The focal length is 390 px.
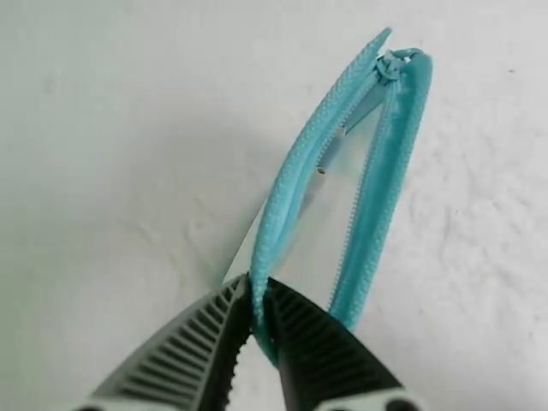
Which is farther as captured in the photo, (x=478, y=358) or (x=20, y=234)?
(x=20, y=234)

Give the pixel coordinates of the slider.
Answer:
[393,64]

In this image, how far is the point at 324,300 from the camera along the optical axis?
29.7cm

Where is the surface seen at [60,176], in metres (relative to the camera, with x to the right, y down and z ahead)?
(-0.187, -0.027, 0.339)

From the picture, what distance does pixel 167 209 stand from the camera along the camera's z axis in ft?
1.07

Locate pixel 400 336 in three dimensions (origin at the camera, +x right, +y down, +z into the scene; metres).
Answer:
(0.093, 0.096, 0.288)

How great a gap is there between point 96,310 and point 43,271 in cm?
5.8

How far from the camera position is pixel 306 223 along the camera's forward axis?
0.31 m

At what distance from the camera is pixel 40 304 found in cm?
31.4

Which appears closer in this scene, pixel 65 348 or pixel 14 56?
pixel 65 348

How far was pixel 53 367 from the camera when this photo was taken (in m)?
0.30

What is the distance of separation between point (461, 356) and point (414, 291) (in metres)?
0.06

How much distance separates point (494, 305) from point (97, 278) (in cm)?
30.9

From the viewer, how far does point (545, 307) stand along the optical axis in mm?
286

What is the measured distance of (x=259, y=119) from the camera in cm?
33.9

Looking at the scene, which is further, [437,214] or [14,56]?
[14,56]

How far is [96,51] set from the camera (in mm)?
367

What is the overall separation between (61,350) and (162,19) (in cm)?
30.5
